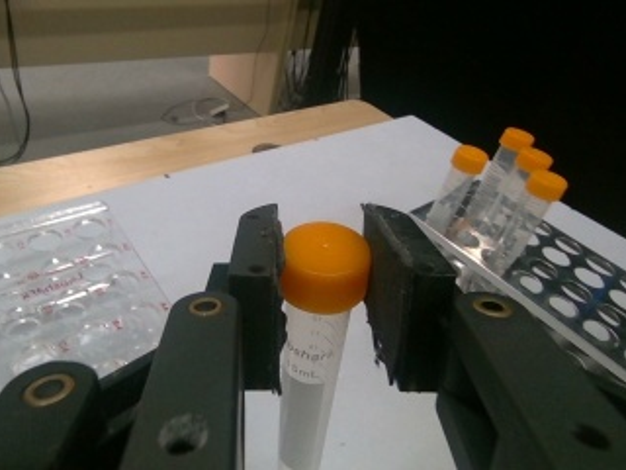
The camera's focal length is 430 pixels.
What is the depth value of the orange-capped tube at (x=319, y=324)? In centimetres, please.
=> It's 9cm away.
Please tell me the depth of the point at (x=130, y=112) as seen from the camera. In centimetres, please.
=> It's 182cm away.
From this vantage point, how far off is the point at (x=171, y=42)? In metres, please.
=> Approximately 1.49m.
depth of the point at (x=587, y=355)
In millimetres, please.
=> 256mm or so.
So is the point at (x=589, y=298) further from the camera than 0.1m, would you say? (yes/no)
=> yes
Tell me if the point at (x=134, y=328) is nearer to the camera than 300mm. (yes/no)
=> yes
